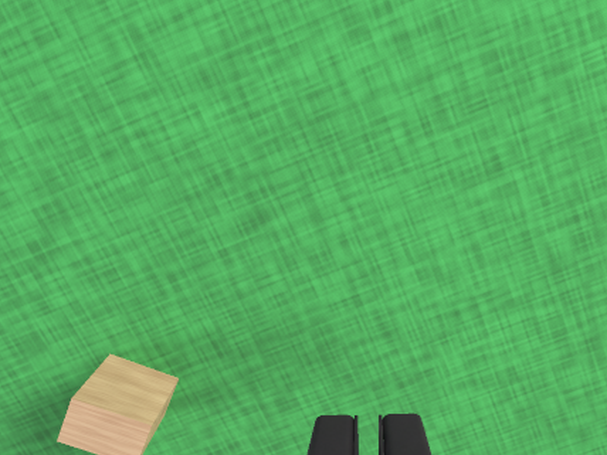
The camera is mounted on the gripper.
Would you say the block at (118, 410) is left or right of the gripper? The side of the gripper that the block at (118, 410) is on is the left.
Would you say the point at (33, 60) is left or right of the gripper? The side of the gripper that the point at (33, 60) is on is the left.
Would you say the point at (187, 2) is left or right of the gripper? The side of the gripper that the point at (187, 2) is on is the left.
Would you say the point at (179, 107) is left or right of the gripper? The side of the gripper that the point at (179, 107) is on is the left.
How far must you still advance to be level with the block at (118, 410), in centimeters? The forward offset of the block at (118, 410) from the gripper's fingertips along the gripper's axis is 10.6 centimeters.
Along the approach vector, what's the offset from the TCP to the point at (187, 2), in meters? Looking down the gripper's axis, the fingertips are behind the point at (187, 2) by 0.149 meters.
